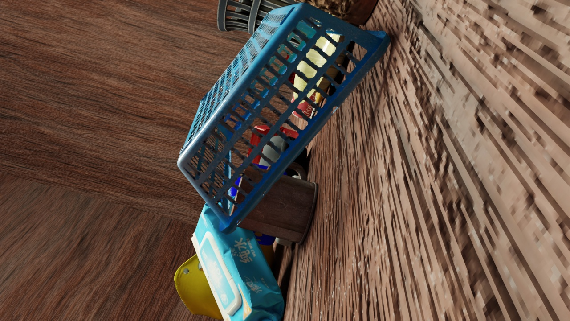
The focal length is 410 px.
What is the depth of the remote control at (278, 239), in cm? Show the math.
Edge pixels: (292, 176), (283, 246)
Real span parallel to the image plane ≈ 11.2 cm
Span in pixels = √((292 - 283)² + (246 - 176)²) = 71 px
Depth = focal length × real span / span in pixels = 410 × 11.2 / 71 = 64.7 cm
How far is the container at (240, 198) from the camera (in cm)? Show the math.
Edge pixels: (254, 161), (262, 245)
Real span parallel to the image plane ≈ 14.3 cm
Span in pixels = √((262 - 254)² + (245 - 161)²) = 84 px
Depth = focal length × real span / span in pixels = 410 × 14.3 / 84 = 69.8 cm
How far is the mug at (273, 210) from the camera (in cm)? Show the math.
Edge pixels: (237, 193), (313, 215)
Real span parallel to the image plane ≈ 11.2 cm
Span in pixels = √((313 - 237)² + (215 - 193)²) = 79 px
Depth = focal length × real span / span in pixels = 410 × 11.2 / 79 = 58.1 cm
